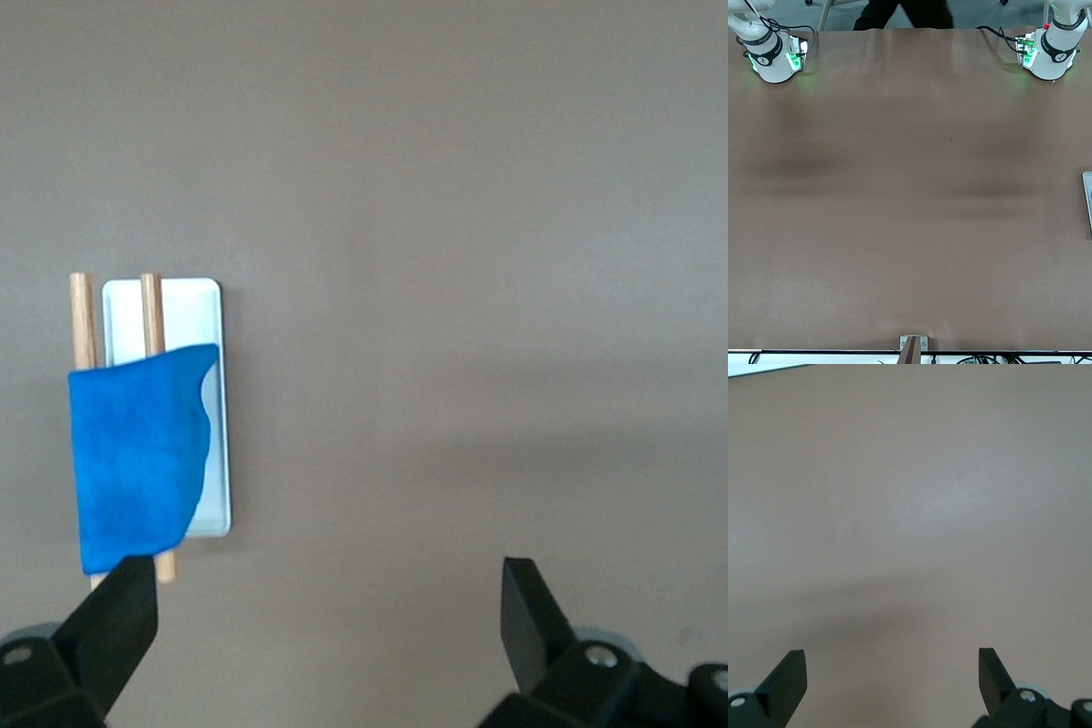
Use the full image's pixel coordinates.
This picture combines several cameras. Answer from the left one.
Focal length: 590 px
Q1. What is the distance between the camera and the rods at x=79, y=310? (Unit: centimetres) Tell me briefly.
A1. It's roughly 41.5 centimetres from the lens.

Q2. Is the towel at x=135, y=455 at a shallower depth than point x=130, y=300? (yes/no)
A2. Yes.

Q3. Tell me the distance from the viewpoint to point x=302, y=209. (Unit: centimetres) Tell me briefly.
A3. That's 54.9 centimetres.

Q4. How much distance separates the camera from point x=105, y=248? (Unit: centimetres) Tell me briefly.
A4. The depth is 54.6 centimetres.

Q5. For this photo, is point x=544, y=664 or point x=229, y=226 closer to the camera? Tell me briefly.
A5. That's point x=544, y=664.

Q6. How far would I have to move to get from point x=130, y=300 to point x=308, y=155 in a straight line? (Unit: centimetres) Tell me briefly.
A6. ~21.1 centimetres

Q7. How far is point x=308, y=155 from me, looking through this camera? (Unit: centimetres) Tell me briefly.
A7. I'd estimate 54.6 centimetres.

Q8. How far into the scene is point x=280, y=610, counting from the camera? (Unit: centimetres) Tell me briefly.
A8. 57.3 centimetres from the camera.

